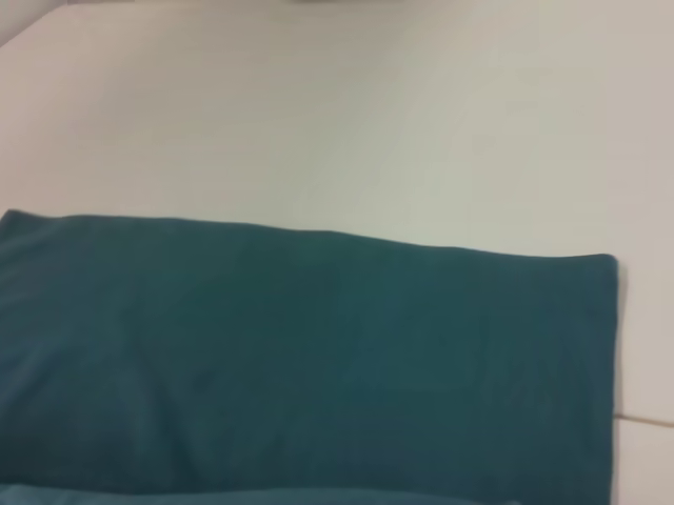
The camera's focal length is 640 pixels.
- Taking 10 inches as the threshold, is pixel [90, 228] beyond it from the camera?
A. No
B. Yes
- B
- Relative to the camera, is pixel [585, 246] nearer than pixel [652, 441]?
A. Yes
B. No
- B
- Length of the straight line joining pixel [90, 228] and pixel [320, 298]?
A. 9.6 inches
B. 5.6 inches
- A
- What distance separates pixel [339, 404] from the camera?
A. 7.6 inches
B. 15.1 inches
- B
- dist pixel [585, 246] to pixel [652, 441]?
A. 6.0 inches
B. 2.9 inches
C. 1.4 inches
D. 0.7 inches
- A
